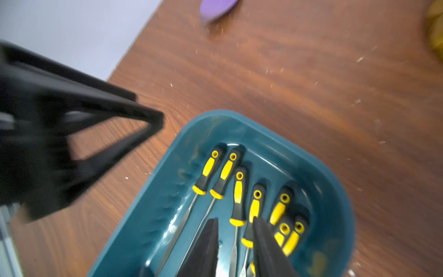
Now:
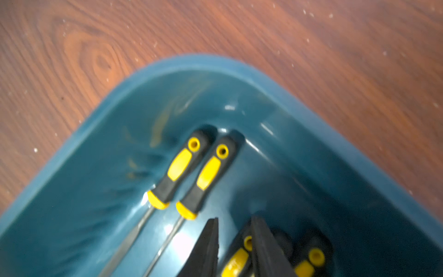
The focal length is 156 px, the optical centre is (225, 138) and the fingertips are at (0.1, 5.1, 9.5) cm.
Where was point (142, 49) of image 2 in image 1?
[181, 110]
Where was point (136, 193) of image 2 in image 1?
[186, 188]
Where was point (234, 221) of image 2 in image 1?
[245, 196]
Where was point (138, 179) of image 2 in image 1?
[187, 179]
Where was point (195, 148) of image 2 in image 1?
[216, 156]
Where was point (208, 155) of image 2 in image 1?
[225, 160]
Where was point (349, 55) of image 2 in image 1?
[296, 89]
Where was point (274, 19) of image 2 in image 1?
[251, 79]
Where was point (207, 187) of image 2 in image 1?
[227, 178]
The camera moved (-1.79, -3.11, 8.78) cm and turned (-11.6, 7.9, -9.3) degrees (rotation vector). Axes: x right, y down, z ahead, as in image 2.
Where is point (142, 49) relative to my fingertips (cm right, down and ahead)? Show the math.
Same point in image 1: (181, 110)
Lens distortion: small
Without the rotation = (181, 110) rotated by (11.6, -7.9, 9.3) degrees = (161, 64)
Shift in x = 161 − 142 = 19 px
Pixels from centre = 161 − 225 = -64 px
Depth = (focal length × move right − pixels from centre × move ahead) / shift = (156 × (-1.79) − (-64) × 8.78) / 19 = (-279.24 − (-561.92)) / 19 = 282.68 / 19 = 14.9 cm
Right of the camera ≈ -7.9 cm
Down from the camera ≈ -8.0 cm
Offset = (right, down, depth) − fingertips = (-7.9, -8.0, 14.9) − (0.1, 5.1, 9.5) = (-8.0, -13.1, 5.4) cm
Between the fingers? no
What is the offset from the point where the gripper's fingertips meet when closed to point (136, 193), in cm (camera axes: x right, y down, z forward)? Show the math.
Same point in image 1: (186, 188)
Lens distortion: small
Without the rotation = (186, 188) rotated by (11.6, -7.9, 9.3) degrees = (159, 148)
Shift in y = 148 − 193 = -45 px
Pixels from centre = 148 − 138 = 10 px
Depth = (focal length × move down − pixels from centre × move ahead) / shift = (156 × (-3.11) − 10 × 8.78) / (-45) = (-485.16 − 87.8) / (-45) = -572.96 / (-45) = 12.7 cm
Right of the camera ≈ -7.3 cm
Down from the camera ≈ 4.1 cm
Offset = (right, down, depth) − fingertips = (-7.3, 4.1, 12.7) − (0.1, 5.1, 9.5) = (-7.4, -1.0, 3.2) cm
Between the fingers? no
